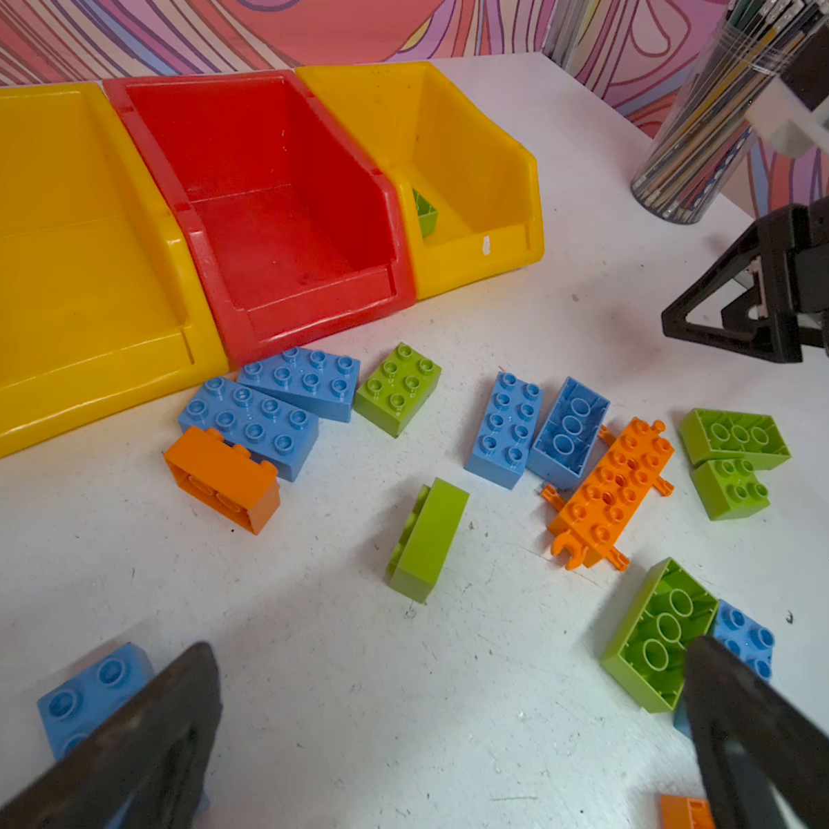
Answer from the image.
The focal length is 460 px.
**Is the lime green brick at pixel x=672, y=614 closer to the image's right edge than to its left edge?
a) yes
b) no**
a

**After rotating the image 180 degrees, would the lime green brick at pixel x=672, y=614 be shown lower than the blue brick at pixel x=258, y=421?
a) no
b) yes**
a

**Suppose the robot spins its wrist half a turn around the camera's viewing axis. Would the lime green brick at pixel x=672, y=614 then appear left or right of the orange lego at pixel x=216, y=473?
a) left
b) right**
a

**Suppose the blue brick at pixel x=258, y=421 was the goal and the gripper had been traveling to the left as the camera sees it. Has it stopped short or overshot?
a) stopped short
b) overshot**
a

**If the photo is trimmed a little at a time from the bottom, which of the orange lego at pixel x=216, y=473 or the lime green brick at pixel x=672, y=614 gets cut off first?
a) the orange lego
b) the lime green brick**
b

